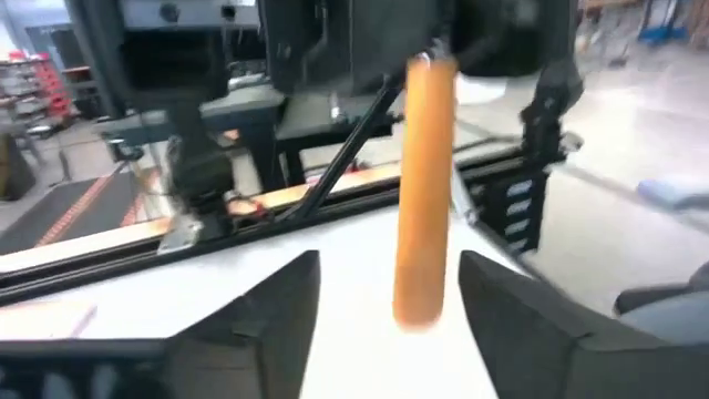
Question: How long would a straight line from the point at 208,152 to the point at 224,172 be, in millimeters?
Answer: ~35 mm

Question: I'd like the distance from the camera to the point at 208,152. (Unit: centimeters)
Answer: ~50.3 cm

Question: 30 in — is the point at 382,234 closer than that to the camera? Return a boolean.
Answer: true

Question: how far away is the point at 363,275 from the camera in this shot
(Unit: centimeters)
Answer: ~45.7 cm

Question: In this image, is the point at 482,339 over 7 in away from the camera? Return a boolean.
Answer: false

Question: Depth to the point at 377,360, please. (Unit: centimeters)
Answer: ~33.9 cm

